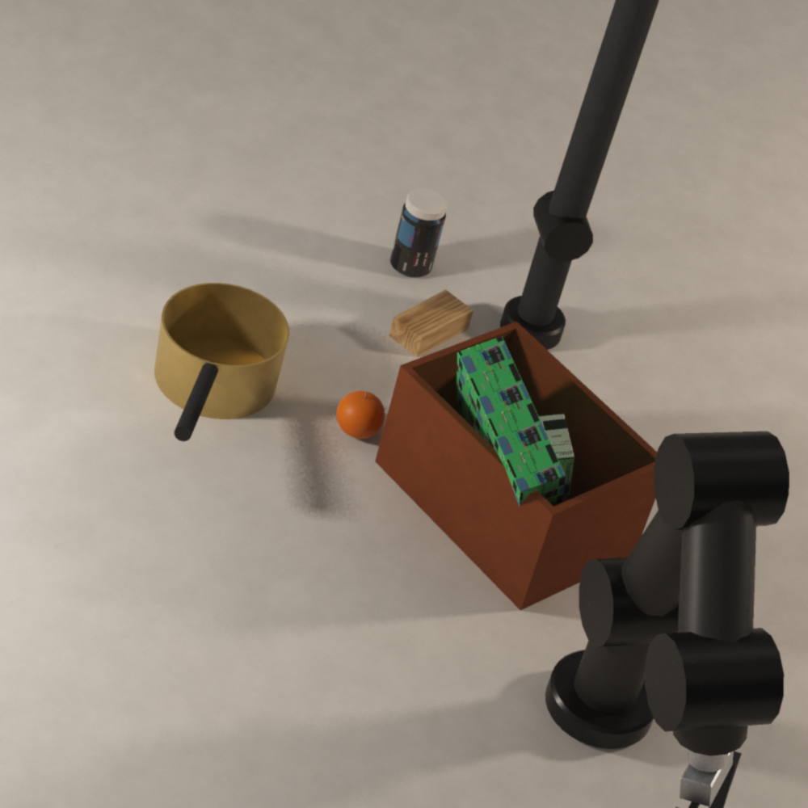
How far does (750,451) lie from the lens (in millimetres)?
2424

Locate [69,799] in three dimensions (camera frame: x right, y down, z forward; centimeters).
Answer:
(-36.6, 43.4, 253.0)

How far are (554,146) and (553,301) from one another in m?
0.507

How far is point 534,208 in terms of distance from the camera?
3194 mm

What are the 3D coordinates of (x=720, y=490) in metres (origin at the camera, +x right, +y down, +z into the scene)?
(0.330, 0.090, 2.403)

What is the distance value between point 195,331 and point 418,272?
37.2cm

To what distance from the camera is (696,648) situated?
2.349m

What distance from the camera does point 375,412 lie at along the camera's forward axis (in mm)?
3030

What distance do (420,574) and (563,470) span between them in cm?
22.3

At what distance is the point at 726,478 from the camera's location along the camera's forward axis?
2404 millimetres

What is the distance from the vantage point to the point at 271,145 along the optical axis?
3.518 metres

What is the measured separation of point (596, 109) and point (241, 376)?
58.1 centimetres

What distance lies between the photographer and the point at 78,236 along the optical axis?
326.2 centimetres

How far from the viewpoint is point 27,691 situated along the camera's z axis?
2.631 meters

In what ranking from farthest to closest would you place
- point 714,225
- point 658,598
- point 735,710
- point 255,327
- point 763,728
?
point 714,225 → point 255,327 → point 763,728 → point 658,598 → point 735,710

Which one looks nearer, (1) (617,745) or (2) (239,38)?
(1) (617,745)

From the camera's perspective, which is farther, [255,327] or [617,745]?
[255,327]
